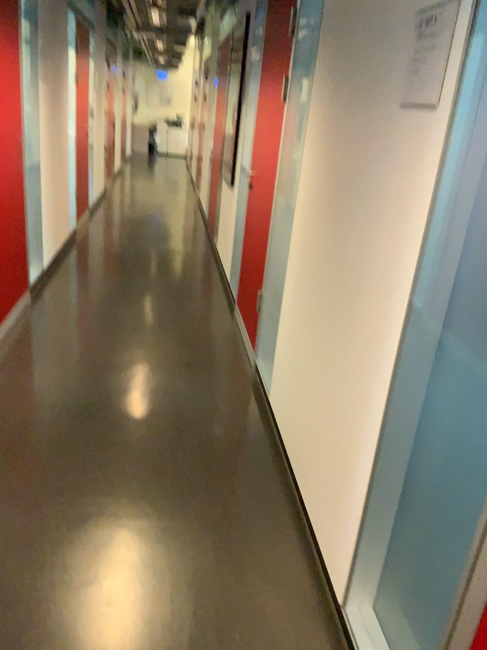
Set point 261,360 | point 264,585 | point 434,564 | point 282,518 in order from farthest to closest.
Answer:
point 261,360 > point 282,518 > point 264,585 > point 434,564

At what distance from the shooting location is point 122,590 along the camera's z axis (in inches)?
68.2

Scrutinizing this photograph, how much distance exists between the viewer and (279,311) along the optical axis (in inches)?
105

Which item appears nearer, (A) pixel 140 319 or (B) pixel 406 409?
(B) pixel 406 409

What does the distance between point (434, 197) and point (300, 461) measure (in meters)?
1.19

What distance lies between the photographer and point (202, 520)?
2.07 m

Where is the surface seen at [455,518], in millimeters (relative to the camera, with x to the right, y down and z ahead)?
(491, 447, 1278)

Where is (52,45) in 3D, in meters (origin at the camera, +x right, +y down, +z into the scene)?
(-1.46, -2.14, 4.19)

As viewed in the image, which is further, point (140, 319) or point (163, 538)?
point (140, 319)

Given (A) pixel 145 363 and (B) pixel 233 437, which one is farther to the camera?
(A) pixel 145 363

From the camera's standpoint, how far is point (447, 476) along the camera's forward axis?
1311mm

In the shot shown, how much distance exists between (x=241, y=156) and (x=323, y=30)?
2.06 meters

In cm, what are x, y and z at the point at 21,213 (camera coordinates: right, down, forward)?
(-139, -70, 343)

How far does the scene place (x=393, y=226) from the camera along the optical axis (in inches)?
54.9

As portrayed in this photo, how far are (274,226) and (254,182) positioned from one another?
2.44 ft

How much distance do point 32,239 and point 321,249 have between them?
2.53m

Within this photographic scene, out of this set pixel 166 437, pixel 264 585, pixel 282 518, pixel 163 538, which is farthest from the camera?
pixel 166 437

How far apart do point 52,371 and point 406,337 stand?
2.23 metres

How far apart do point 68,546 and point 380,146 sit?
1.62 meters

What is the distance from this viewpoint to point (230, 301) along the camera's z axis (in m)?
4.21

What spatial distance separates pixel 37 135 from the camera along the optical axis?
3.83 metres

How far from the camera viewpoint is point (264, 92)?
3.35 meters

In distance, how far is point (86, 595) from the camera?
5.57ft
